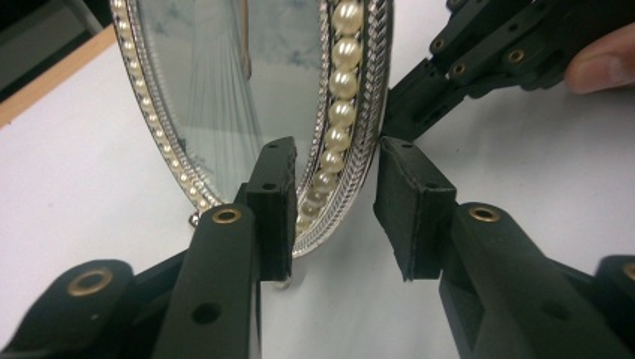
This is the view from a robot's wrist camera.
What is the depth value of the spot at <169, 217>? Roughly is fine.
0.19 meters
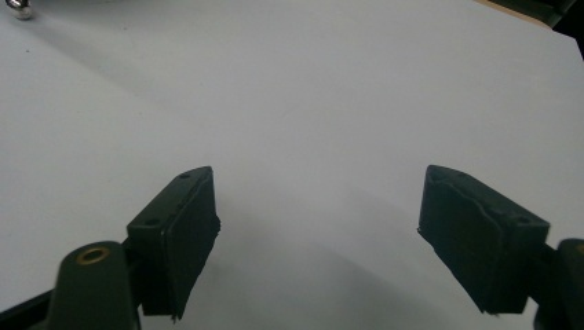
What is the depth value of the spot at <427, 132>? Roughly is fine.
0.19 meters
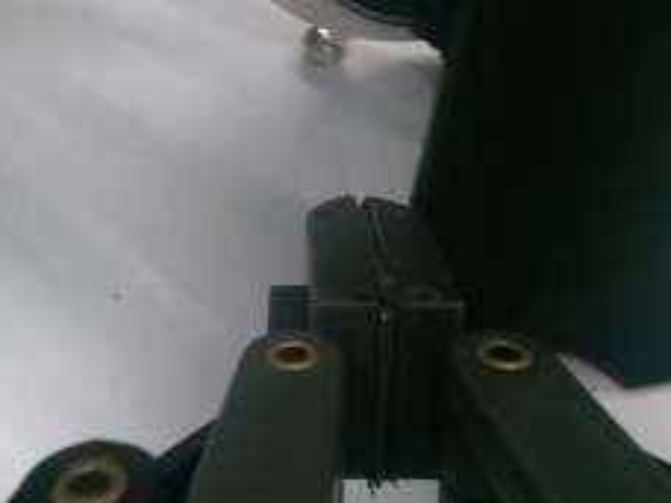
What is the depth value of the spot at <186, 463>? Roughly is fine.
0.06 meters
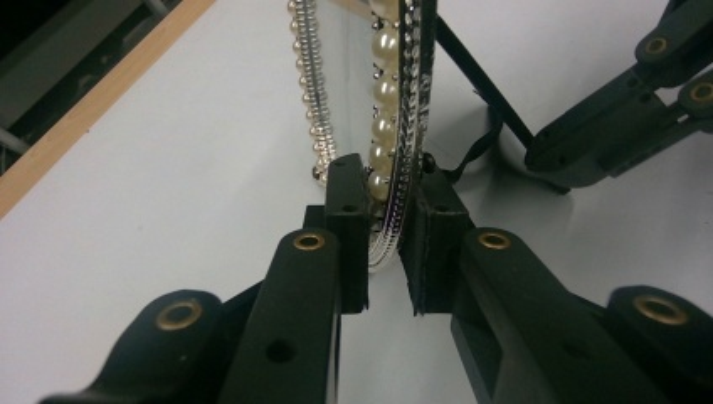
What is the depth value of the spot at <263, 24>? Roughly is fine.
0.31 meters
